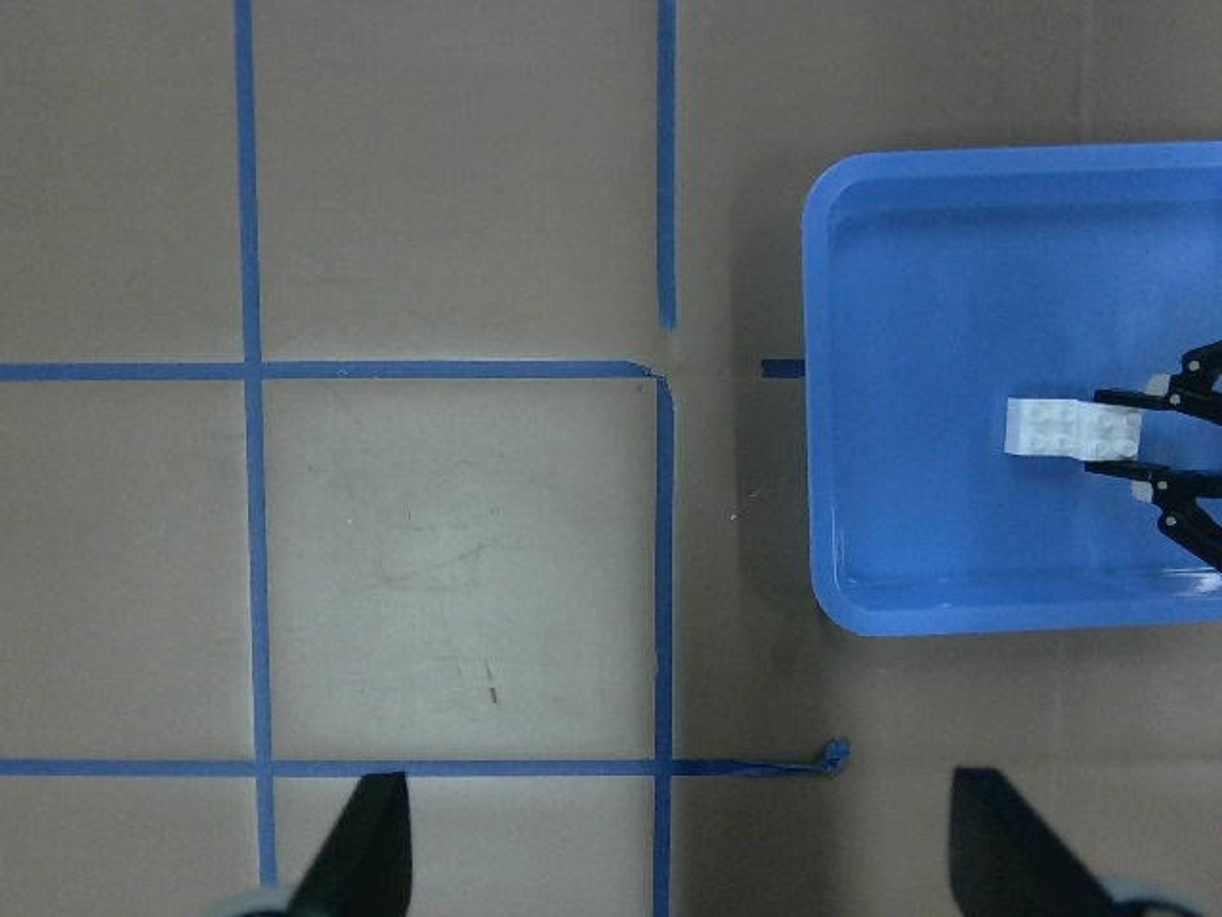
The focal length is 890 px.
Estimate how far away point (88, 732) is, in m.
0.535
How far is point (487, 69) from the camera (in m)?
0.508
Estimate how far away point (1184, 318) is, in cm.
51.6
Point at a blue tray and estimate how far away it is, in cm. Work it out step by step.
Position in the image: (978, 277)
Opposite edges: (1011, 149), (1020, 628)
Span in pixels = sqrt((1020 - 1011)^2 + (628 - 149)^2) = 479 px
Real span ≈ 26.5 cm
Distance = focal length * real span / span in pixels = 890 * 26.5 / 479 = 49.2 cm
